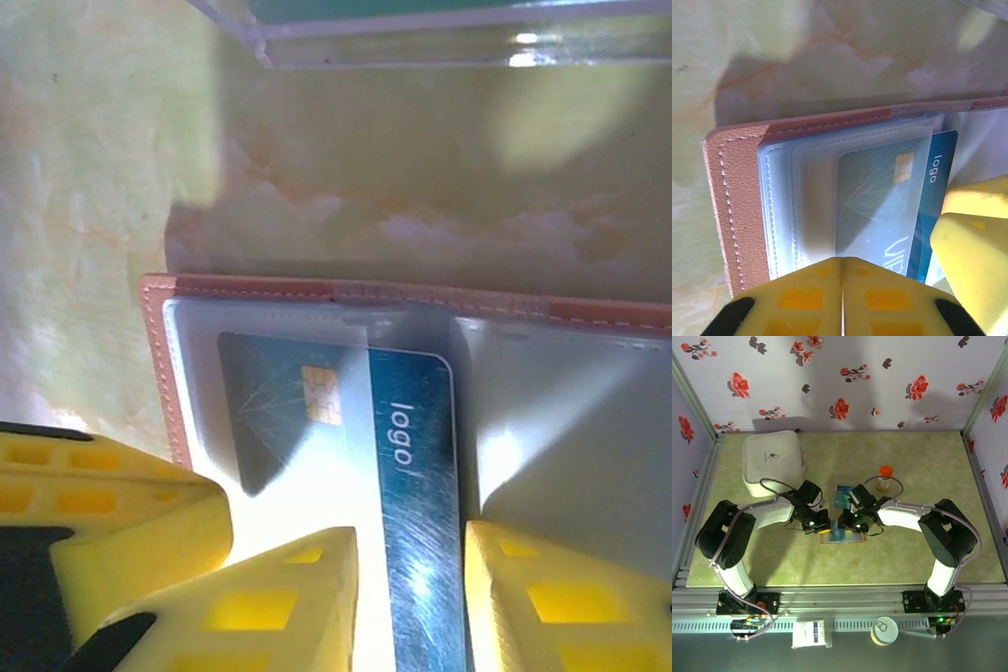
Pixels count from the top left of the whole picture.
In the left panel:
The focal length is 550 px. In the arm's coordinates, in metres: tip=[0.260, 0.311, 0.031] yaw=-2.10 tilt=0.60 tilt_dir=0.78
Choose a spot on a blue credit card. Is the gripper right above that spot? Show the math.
Blue credit card: pixel (411, 435)
Going straight down, the gripper lands at: (443, 516)
Gap right in the image ≈ -0.006 m
Gap up in the image ≈ 0.016 m
Image right, in the arm's axes = (cos(yaw), sin(yaw)) = (cos(-2.10), sin(-2.10)) = (-0.505, -0.863)
Image up, in the arm's axes = (-sin(yaw), cos(yaw)) = (0.863, -0.505)
Move = gap right × image right + gap up × image up = -0.006 × (-0.505, -0.863) + 0.016 × (0.863, -0.505) = (0.017, -0.003) m
Target = tip + move = (0.260, 0.311) + (0.017, -0.003) = (0.277, 0.308) m
Distance to move = √(0.017² + (-0.003)²) = 0.017 m
Lined up (within 0.02 m)? 0.017 < 0.02, so yes
